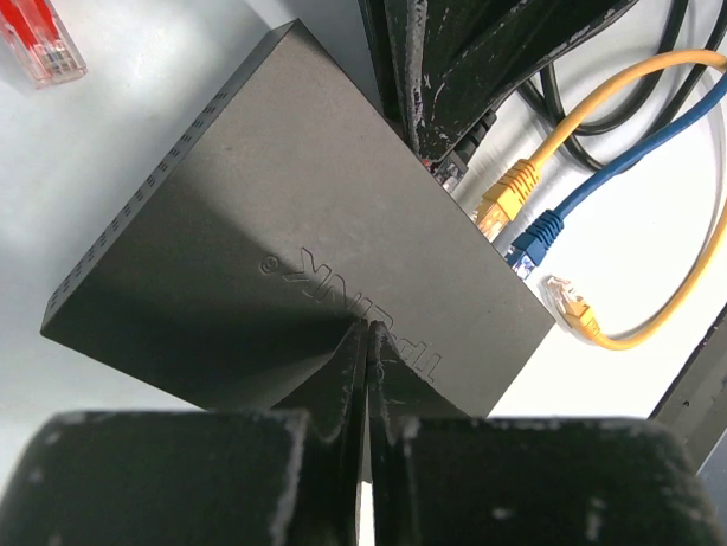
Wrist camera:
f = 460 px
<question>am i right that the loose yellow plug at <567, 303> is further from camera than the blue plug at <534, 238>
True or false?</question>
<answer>true</answer>
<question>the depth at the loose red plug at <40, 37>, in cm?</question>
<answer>10 cm</answer>
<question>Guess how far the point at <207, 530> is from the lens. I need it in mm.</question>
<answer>30 mm</answer>
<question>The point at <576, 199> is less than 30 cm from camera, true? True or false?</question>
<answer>true</answer>
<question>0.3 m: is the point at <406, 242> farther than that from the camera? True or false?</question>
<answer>false</answer>
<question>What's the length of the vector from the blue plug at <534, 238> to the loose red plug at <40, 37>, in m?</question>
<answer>0.18 m</answer>
